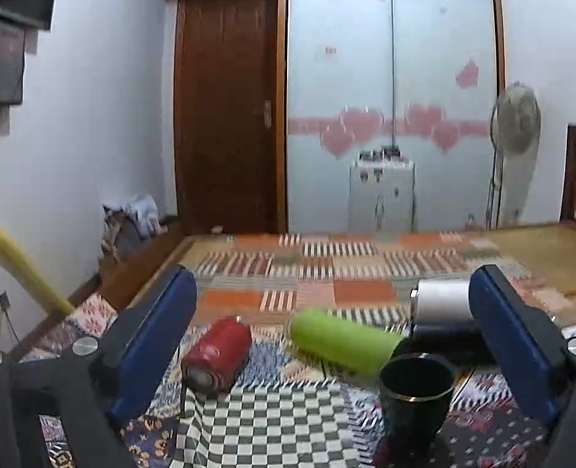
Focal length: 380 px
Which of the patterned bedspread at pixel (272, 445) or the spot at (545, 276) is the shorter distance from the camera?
the patterned bedspread at pixel (272, 445)
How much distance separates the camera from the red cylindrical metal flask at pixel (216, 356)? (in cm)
42.2 cm
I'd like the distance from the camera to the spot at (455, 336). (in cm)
42.3 cm
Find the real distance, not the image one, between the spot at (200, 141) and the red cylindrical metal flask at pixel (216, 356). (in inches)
105.8 in
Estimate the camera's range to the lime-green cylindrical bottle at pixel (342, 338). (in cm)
45.5 cm
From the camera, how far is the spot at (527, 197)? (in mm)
1981 mm
